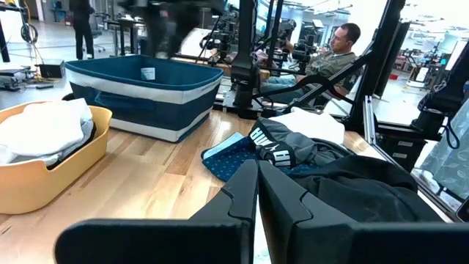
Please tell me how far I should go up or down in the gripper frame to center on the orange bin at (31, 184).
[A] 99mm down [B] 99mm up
A
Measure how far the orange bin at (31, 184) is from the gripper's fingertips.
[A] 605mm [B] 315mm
B
